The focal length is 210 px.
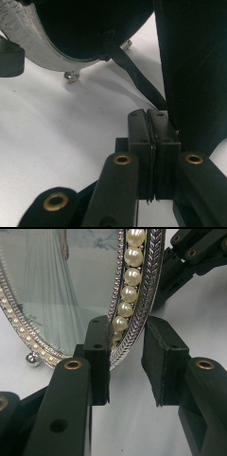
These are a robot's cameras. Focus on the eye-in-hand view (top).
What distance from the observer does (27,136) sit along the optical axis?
137mm

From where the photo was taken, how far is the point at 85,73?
0.555 feet

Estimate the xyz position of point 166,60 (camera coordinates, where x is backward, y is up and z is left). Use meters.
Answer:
(-0.089, 0.023, -0.024)

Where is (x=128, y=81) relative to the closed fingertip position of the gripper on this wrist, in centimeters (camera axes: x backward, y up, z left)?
(-5.0, 3.3, 0.5)

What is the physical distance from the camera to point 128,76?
0.165 m

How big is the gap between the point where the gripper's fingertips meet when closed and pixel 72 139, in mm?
49

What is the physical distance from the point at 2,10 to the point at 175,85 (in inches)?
3.26

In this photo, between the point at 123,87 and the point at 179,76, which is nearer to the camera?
the point at 179,76

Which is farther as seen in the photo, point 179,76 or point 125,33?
point 125,33

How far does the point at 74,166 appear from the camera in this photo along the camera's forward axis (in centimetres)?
12.3

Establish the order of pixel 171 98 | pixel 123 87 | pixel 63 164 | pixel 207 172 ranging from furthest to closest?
pixel 123 87 > pixel 63 164 > pixel 171 98 > pixel 207 172

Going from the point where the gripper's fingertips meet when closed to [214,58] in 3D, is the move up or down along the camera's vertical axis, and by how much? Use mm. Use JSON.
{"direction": "up", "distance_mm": 37}

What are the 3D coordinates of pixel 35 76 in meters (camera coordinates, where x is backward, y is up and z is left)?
(-0.169, 0.029, 0.062)

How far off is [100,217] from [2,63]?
77 millimetres

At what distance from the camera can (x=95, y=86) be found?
0.526ft

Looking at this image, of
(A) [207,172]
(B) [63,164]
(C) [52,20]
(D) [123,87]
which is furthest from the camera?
(D) [123,87]

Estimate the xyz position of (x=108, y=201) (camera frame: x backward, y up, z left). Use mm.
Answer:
(-52, -22, 1)

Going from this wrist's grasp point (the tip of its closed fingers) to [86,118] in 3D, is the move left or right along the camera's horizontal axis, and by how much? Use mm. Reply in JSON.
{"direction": "left", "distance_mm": 35}

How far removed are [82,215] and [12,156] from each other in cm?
9.2

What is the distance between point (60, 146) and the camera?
0.433 feet

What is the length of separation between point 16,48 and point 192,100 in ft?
0.253

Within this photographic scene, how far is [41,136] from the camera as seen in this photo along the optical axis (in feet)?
0.449

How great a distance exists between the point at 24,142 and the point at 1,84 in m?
0.060

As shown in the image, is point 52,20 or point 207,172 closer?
point 207,172

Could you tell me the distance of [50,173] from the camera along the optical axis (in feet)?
0.400

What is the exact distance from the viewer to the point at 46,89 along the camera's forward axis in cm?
16.1

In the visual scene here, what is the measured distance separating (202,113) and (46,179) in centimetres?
9.3
